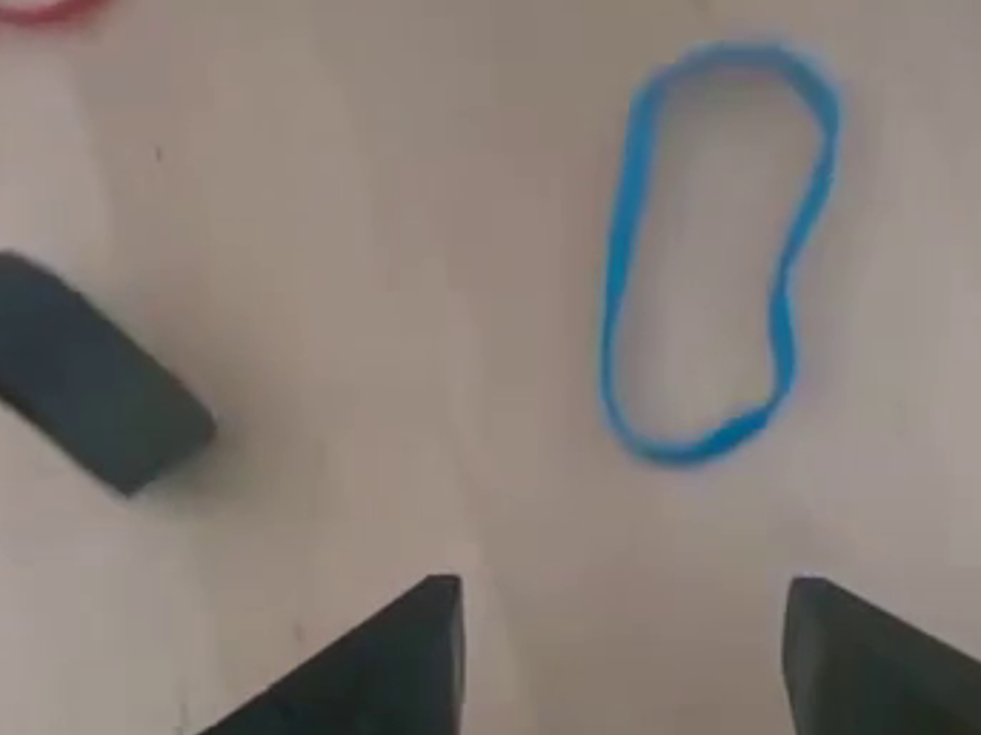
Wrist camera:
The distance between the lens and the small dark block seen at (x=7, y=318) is 0.151 meters.
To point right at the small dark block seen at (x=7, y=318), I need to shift 0.097 meters to the left and 0.028 meters up.
